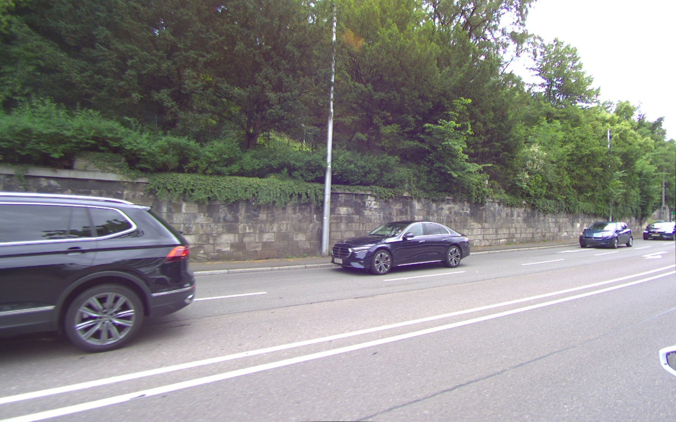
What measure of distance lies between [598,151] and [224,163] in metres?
26.1

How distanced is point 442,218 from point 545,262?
18.1 ft

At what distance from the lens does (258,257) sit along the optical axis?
11.4 metres

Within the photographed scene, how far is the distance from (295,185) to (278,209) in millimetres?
1016

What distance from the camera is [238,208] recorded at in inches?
443

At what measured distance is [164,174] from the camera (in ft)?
32.9

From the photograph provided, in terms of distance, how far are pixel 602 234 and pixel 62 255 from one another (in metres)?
23.8

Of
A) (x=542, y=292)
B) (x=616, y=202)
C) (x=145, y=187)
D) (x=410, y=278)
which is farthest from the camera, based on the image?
(x=616, y=202)

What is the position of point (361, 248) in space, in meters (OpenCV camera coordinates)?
(0.60, 0.97, 10.02)

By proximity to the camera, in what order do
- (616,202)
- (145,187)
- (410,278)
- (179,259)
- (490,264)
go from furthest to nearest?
(616,202)
(490,264)
(145,187)
(410,278)
(179,259)

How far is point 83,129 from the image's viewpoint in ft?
29.1

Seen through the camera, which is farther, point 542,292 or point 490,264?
point 490,264

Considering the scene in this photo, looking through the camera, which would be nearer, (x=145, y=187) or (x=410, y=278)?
(x=410, y=278)

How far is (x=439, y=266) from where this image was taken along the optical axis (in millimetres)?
10870

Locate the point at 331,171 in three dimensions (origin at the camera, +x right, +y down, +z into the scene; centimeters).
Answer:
(-33, -155, 1331)

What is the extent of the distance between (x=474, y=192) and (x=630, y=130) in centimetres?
4753

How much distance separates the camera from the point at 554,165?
23.6 m

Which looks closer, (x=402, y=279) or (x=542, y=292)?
(x=542, y=292)

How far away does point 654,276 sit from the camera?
8991mm

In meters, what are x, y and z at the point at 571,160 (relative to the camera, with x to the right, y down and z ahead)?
(16.50, -3.64, 24.73)

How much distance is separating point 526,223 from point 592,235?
10.9 feet

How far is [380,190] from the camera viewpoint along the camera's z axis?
46.9 ft

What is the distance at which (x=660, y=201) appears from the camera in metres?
49.3
